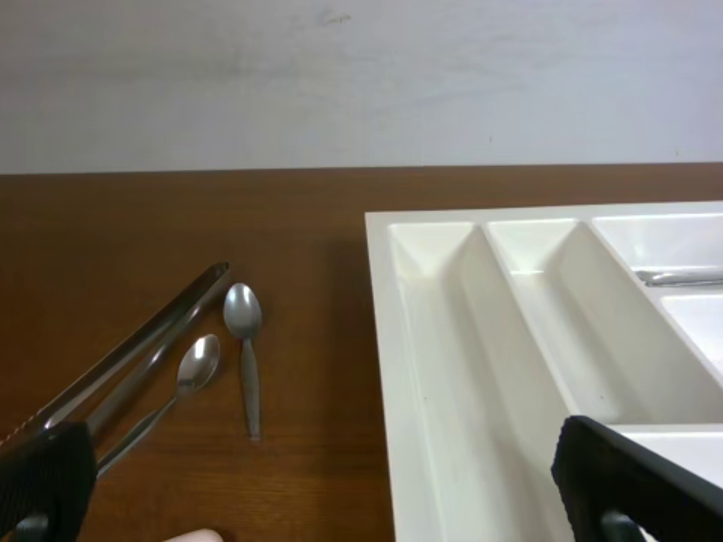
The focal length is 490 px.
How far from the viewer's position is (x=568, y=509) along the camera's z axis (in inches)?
3.71

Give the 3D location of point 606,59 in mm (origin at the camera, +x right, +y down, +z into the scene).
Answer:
(265, -230, 546)

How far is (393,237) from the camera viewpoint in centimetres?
40.2

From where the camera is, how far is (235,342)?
0.357 meters

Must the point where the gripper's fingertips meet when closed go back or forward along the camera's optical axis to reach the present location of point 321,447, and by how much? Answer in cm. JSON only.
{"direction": "forward", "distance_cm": 19.0}

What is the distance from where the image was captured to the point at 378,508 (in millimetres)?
255

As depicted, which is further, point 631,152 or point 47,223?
point 631,152

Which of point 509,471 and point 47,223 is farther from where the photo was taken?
point 47,223

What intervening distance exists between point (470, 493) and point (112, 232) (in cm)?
42.6

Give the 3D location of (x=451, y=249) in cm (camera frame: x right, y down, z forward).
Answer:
(7.3, -1.8, 41.0)

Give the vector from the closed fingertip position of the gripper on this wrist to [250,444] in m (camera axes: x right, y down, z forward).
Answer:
(-0.059, 0.069, 0.191)

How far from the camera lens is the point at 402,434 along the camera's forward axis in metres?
0.235

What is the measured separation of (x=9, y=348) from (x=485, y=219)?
38.6 centimetres

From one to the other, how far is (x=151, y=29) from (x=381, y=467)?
1.718 ft

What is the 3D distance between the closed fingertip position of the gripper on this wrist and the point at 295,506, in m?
0.186

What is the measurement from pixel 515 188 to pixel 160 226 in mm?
391

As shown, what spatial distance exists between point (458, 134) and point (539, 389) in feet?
1.273

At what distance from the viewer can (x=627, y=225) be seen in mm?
406

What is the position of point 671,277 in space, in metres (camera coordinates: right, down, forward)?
(0.254, 0.006, 0.418)

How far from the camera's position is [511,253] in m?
0.415

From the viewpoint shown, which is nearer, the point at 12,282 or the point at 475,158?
the point at 12,282

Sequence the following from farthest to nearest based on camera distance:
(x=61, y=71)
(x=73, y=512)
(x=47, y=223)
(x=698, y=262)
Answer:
(x=61, y=71) → (x=47, y=223) → (x=698, y=262) → (x=73, y=512)

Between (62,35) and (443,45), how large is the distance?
1.423 feet

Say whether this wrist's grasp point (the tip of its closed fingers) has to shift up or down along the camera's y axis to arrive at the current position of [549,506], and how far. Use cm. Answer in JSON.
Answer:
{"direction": "down", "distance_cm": 8.8}

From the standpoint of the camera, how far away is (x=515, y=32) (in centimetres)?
53.3

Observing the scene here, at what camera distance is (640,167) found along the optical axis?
0.598m

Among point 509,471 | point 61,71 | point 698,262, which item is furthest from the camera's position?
point 61,71
